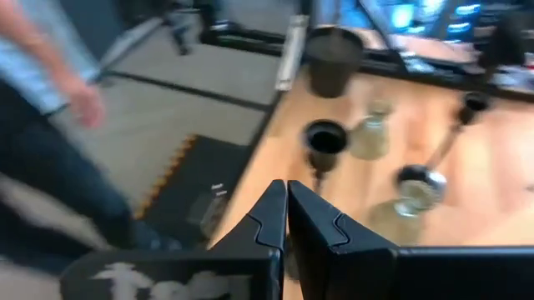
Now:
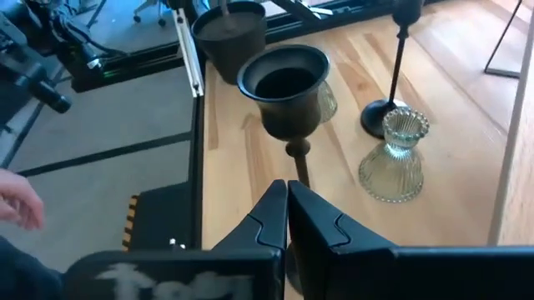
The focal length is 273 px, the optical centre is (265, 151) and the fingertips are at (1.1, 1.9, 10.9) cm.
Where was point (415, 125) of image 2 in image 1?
[426, 200]
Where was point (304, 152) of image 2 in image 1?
[323, 178]
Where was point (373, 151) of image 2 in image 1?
[389, 201]
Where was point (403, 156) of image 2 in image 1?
[407, 218]
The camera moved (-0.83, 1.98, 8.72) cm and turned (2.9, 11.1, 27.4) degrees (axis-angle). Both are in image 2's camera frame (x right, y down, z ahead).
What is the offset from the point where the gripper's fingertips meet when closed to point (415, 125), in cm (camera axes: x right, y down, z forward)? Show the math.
In image 1: (426, 200)
Lens distortion: small
Corrected for the turn = (426, 200) rotated by (-2.9, -11.1, -27.4) degrees = (370, 148)
Parallax in x = 370 − 415 = -45 px
Pixels from centre = 370 − 265 = 105 px
Depth = (focal length × move right − pixels from centre × move ahead) / parallax = (273 × (-0.83) − 105 × 8.72) / (-45) = (-226.59 − 915.6) / (-45) = -1142.19 / (-45) = 25.4 cm
Right of the camera = (x − centre x) × depth / focal length = (415 − 265) × 25.4 / 273 = 14.0 cm
Down from the camera = (y − centre y) × depth / focal length = (125 − 151) × 25.4 / 273 = -2.4 cm
Offset = (right, down, depth) − fingertips = (14.0, -2.4, 25.4) − (1.1, 1.9, 10.9) = (12.9, -4.3, 14.5) cm
Between the fingers? no
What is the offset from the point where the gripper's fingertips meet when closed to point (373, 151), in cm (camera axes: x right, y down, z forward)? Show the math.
In image 1: (389, 201)
Lens distortion: small
Corrected for the turn = (389, 201) rotated by (-2.9, -11.1, -27.4) degrees = (343, 164)
Parallax in x = 343 − 373 = -30 px
Pixels from centre = 343 − 265 = 78 px
Depth = (focal length × move right − pixels from centre × move ahead) / parallax = (273 × (-0.83) − 78 × 8.72) / (-30) = (-226.59 − 680.16) / (-30) = -906.75 / (-30) = 30.2 cm
Right of the camera = (x − centre x) × depth / focal length = (373 − 265) × 30.2 / 273 = 11.9 cm
Down from the camera = (y − centre y) × depth / focal length = (151 − 151) × 30.2 / 273 = 0.0 cm
Offset = (right, down, depth) − fingertips = (11.9, 0.0, 30.2) − (1.1, 1.9, 10.9) = (10.8, -1.9, 19.3) cm
Between the fingers? no
